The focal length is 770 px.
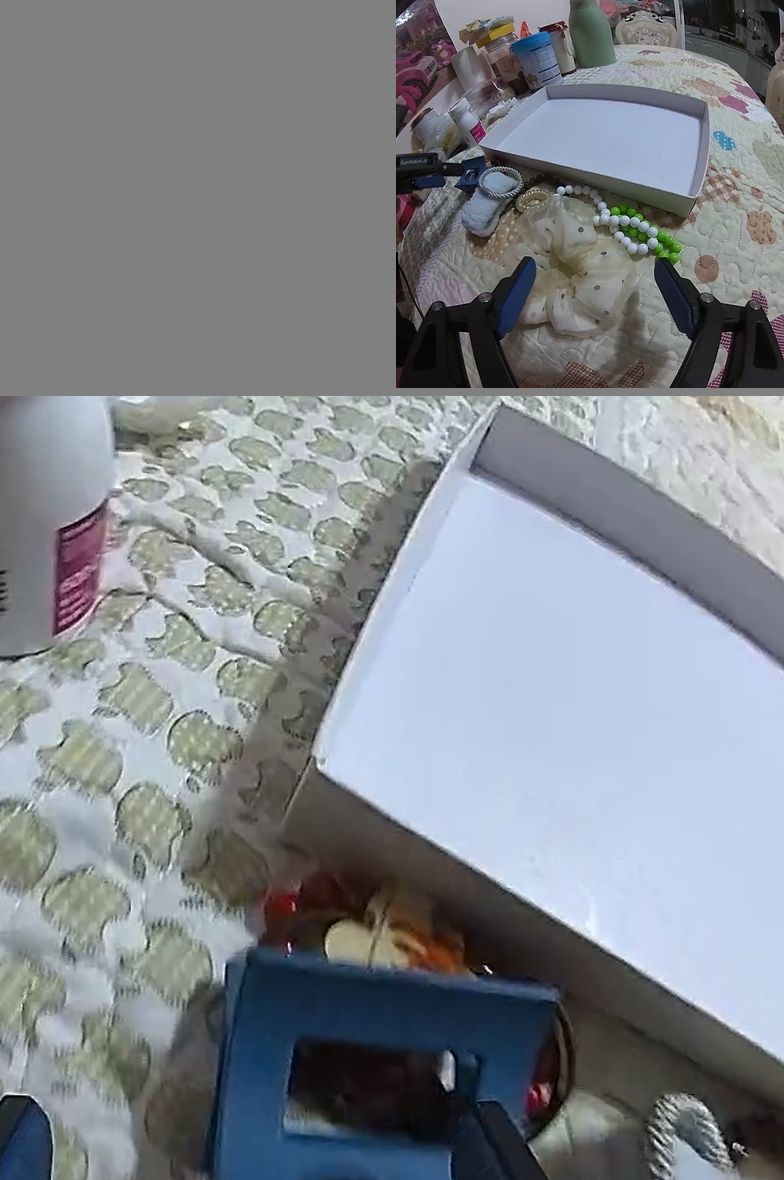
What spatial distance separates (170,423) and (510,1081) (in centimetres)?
24.0

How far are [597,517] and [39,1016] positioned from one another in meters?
0.284

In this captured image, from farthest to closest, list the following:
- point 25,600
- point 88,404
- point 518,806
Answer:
point 518,806
point 25,600
point 88,404

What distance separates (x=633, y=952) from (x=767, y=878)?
75 mm

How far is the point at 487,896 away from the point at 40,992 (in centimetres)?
10.0

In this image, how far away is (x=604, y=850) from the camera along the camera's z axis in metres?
0.221

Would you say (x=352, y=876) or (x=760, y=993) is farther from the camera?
(x=760, y=993)

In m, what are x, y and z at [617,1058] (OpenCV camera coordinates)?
(0.063, 0.069, 0.191)

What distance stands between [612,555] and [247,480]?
0.150 meters

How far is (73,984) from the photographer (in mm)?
152

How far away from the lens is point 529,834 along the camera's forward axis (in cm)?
21.4

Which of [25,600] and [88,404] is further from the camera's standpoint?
[25,600]

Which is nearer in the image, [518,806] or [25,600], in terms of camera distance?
[25,600]

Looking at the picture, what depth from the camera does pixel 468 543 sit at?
27.4 centimetres

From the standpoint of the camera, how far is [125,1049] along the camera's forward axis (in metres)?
0.149

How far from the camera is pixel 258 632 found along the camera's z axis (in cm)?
21.8

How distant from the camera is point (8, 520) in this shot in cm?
15.3

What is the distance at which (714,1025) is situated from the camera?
17.2cm

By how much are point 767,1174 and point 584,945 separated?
10.8cm

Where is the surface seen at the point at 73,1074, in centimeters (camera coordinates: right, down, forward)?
(-6.6, 5.9, 14.3)

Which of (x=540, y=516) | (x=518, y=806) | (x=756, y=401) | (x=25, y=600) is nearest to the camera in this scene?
(x=25, y=600)

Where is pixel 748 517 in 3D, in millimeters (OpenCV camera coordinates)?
(212, -164, 399)

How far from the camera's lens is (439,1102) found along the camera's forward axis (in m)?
0.155
